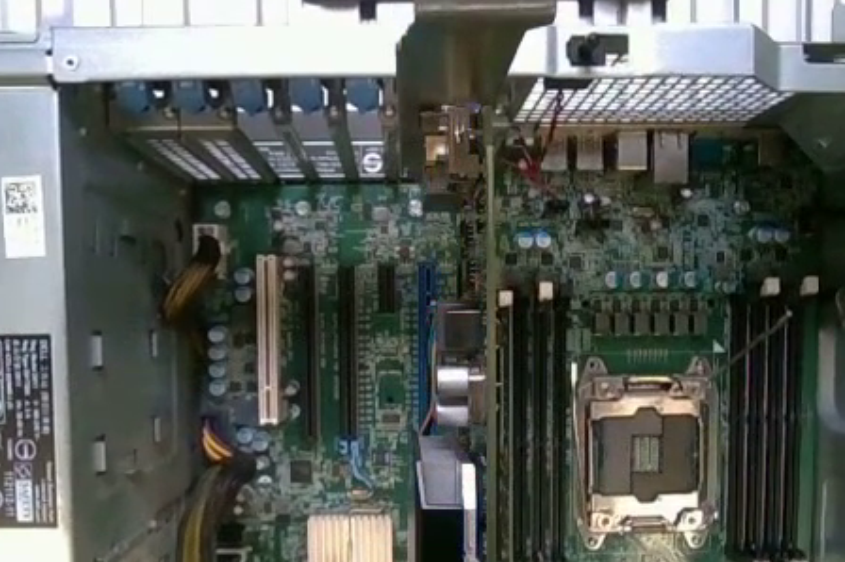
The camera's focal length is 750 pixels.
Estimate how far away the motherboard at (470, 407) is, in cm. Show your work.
True size ≈ 32.2 cm
Edges: (200, 407), (811, 407)
Size in pixels = 811 - 200 = 611 px
Distance from the camera = focal length * true size / size in pixels = 750 * 32.2 / 611 = 39.5 cm
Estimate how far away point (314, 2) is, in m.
0.40
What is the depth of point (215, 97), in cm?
26.9
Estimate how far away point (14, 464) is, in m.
0.25
